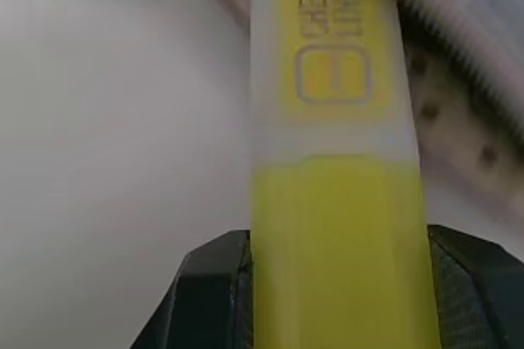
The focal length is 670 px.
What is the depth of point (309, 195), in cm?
9.2
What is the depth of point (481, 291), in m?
0.074
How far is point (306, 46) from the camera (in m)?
0.105
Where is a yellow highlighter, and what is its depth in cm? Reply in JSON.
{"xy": [343, 294], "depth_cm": 8.6}
